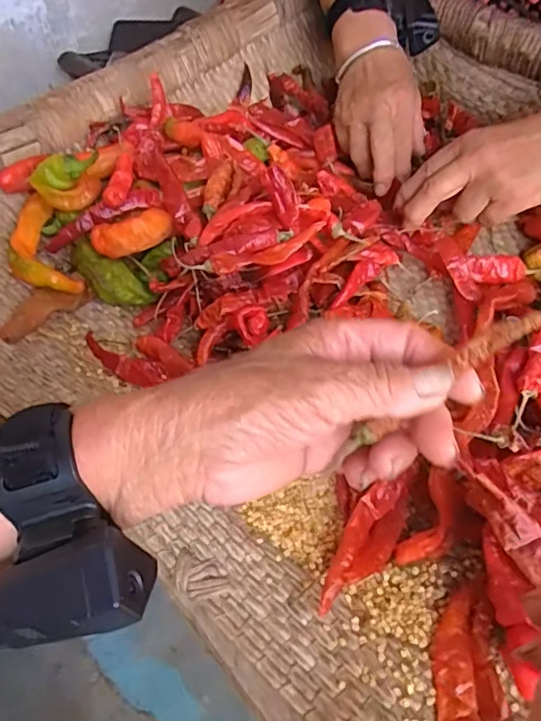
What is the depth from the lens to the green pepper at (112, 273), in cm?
41.3
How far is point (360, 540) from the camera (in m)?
0.305
